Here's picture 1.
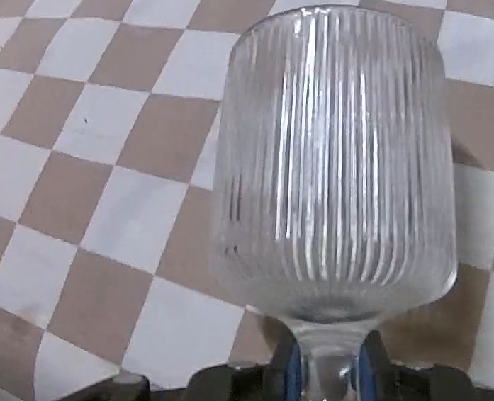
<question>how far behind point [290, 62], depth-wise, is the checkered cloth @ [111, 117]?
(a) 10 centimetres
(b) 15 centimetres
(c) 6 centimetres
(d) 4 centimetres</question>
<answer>a</answer>
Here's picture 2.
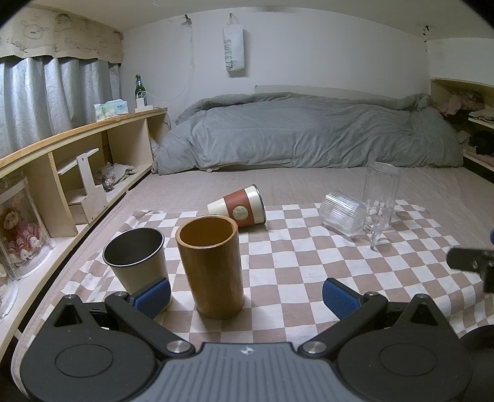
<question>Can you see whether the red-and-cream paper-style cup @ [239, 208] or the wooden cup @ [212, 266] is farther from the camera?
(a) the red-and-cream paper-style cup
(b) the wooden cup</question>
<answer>a</answer>
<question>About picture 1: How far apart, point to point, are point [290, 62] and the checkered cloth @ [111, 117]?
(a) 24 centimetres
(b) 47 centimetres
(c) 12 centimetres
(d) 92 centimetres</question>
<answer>c</answer>
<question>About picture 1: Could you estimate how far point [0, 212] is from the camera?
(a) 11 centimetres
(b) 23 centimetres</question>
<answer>b</answer>
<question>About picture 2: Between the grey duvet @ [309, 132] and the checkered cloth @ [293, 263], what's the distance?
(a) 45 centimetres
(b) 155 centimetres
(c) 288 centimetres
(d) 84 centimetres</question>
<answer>d</answer>
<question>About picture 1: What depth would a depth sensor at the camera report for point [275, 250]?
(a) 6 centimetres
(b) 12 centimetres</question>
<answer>b</answer>
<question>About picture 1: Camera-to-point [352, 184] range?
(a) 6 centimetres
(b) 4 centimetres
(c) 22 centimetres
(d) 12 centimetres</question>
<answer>d</answer>
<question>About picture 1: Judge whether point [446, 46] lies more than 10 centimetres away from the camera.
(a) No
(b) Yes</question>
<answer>b</answer>
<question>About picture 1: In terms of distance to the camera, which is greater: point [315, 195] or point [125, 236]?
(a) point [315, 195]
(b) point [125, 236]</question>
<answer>b</answer>
